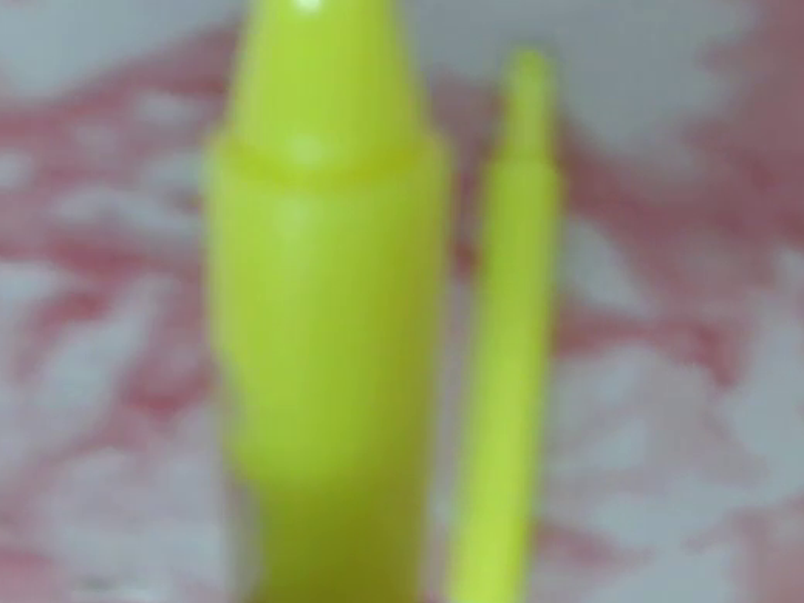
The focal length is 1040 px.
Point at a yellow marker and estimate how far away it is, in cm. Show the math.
Pixel: (523, 178)
Endpoints: (474, 332), (549, 339)
Span in pixels = sqrt((549 - 474)**2 + (339 - 332)**2) = 75 px
True span ~ 1.5 cm
Depth = focal length * true span / span in pixels = 1040 * 1.5 / 75 = 20.8 cm
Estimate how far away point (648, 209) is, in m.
0.22
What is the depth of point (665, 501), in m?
0.21
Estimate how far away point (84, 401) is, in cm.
21.1
